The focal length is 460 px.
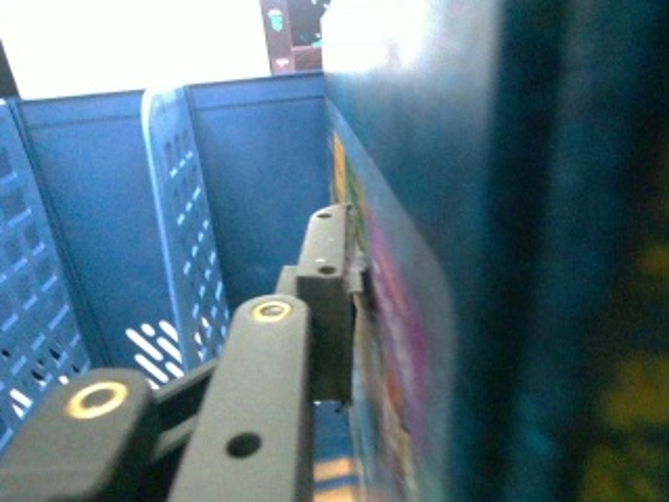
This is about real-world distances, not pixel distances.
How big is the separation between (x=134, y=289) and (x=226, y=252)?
0.193ft

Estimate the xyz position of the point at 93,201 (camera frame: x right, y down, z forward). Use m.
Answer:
(-0.130, -0.027, 0.255)

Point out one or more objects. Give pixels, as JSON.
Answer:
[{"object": "dark book", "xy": [509, 241]}]

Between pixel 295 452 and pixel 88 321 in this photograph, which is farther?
pixel 88 321

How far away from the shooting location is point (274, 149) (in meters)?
0.25

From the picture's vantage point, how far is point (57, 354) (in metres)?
0.24

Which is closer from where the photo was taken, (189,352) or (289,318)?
(289,318)

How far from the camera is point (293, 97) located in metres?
0.24

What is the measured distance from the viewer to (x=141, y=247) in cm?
26.8

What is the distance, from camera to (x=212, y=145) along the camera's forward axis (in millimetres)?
249

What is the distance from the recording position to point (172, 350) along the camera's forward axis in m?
0.30

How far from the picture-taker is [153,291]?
28.0 centimetres

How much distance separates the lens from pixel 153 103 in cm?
17.9

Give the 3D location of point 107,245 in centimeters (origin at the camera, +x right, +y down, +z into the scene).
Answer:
(-12.7, -0.3, 26.5)

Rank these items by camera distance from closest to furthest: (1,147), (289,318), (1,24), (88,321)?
(289,318), (1,147), (88,321), (1,24)

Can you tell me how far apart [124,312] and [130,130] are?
0.11m

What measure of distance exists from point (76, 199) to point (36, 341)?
7.6 centimetres

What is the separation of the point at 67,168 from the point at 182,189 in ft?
0.28
